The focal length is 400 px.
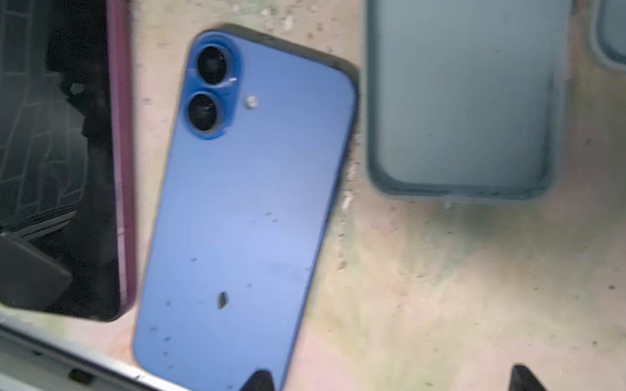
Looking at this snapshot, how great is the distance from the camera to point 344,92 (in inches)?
6.16

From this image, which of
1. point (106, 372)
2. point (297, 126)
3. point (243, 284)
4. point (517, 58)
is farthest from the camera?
point (106, 372)

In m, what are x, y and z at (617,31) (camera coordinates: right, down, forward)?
(0.111, -0.056, 0.126)

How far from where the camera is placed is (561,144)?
14.0cm

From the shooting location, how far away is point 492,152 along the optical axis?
148 millimetres

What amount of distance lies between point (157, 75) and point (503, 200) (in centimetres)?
15.2

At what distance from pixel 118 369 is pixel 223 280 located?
0.08 metres

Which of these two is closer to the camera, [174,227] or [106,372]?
[174,227]

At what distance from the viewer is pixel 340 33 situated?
0.516 feet

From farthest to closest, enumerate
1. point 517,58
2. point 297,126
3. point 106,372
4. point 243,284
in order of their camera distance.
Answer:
point 106,372
point 243,284
point 297,126
point 517,58

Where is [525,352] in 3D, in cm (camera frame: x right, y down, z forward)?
(8.9, 6.1, 16.1)

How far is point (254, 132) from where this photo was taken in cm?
17.0

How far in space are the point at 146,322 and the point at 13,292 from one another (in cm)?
6.3

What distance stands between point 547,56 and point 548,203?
53mm

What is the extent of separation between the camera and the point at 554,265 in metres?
0.15

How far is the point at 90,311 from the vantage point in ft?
0.68

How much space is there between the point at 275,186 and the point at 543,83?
0.372 feet

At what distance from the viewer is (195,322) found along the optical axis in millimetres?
197

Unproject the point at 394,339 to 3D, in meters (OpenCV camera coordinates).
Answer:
(0.037, 0.058, 0.177)

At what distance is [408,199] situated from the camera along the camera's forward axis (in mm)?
157

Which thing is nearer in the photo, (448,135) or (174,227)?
(448,135)

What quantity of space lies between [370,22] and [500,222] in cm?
9.1

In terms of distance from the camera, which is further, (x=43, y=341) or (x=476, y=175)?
(x=43, y=341)
